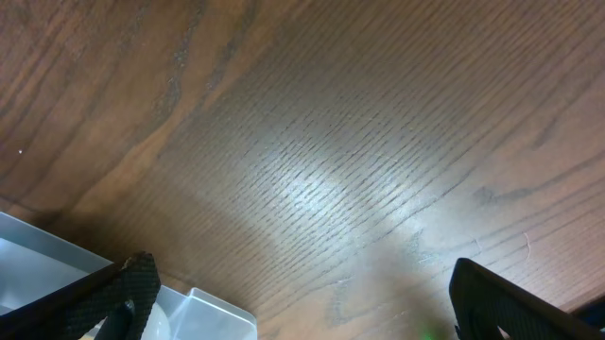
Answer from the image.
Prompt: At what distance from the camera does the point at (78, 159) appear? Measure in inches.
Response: 8

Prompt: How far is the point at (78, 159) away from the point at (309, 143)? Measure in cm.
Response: 15

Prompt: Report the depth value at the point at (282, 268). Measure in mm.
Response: 253

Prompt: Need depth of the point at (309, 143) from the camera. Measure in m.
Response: 0.20

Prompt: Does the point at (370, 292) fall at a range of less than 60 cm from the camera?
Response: yes

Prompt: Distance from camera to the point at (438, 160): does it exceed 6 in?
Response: yes

